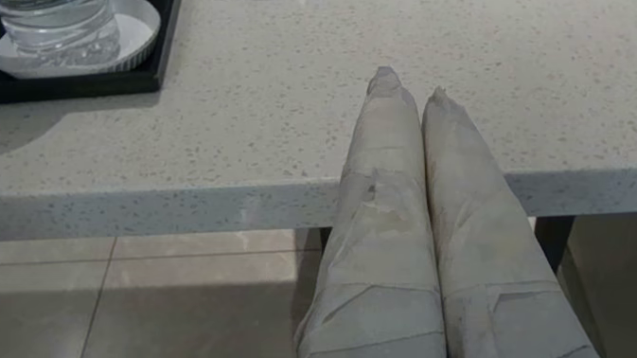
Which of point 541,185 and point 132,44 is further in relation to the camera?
point 132,44

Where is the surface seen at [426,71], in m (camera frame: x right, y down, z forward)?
(0.073, -0.071, 0.395)

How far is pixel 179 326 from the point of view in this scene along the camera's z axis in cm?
129.4

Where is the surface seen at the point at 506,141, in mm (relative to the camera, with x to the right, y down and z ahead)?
(111, -22, 346)

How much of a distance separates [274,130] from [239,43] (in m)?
0.097

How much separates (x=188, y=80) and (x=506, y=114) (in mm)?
204

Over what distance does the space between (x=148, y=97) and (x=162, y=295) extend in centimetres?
102.0

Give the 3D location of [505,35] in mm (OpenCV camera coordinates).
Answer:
(134, -101, 417)

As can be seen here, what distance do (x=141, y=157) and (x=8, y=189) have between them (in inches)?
2.78

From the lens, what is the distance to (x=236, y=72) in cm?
40.5

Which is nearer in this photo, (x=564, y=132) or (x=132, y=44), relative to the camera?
(x=564, y=132)

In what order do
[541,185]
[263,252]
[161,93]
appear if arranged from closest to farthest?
[541,185], [161,93], [263,252]

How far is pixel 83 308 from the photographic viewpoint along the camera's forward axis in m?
1.339

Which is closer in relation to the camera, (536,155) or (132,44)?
(536,155)

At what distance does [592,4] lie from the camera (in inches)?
17.25

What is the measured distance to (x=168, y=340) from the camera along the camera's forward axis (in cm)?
127.3

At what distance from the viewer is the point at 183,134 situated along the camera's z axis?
36.8 cm

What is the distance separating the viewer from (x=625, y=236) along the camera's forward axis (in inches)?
35.69

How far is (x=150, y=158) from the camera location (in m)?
0.355

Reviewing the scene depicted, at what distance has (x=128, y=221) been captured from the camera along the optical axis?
35.2cm

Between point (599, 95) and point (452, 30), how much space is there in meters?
0.111

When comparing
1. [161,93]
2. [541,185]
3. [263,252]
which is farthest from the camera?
[263,252]

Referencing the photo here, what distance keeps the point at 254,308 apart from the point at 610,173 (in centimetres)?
105.3
